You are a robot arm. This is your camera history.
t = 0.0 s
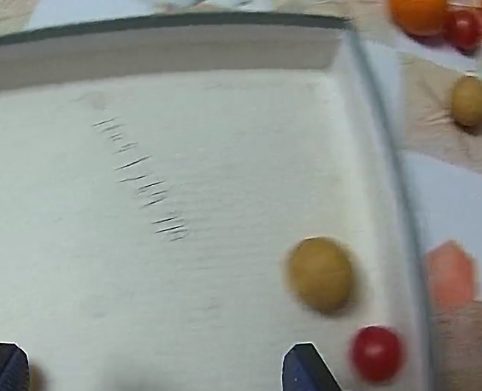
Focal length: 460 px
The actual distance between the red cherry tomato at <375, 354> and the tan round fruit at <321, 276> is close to 3.7 cm.
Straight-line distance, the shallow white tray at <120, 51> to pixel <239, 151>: 6.9 cm.
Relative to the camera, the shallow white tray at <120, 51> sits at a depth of 19.3 cm.
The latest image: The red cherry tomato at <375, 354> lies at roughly 15.7 cm from the camera.
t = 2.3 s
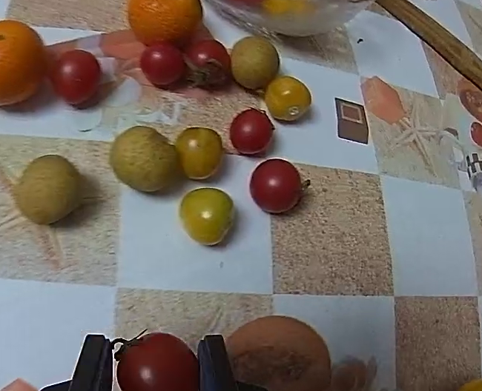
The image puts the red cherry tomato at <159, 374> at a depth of 10.5 cm.
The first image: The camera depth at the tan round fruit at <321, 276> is 15.8 cm.
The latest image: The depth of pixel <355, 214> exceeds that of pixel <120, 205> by 3.9 cm.
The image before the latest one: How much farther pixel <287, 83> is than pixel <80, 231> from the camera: 4.2 cm.
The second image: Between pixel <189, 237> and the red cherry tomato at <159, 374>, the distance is 8.8 cm.
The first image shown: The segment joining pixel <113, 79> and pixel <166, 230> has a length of 7.9 cm.
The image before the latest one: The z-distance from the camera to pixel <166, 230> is 17.9 cm.
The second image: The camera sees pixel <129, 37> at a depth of 21.7 cm.
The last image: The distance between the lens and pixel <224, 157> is 20.9 cm.
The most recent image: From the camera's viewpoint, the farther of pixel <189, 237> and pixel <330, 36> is pixel <330, 36>.
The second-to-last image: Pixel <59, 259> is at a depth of 16.8 cm.
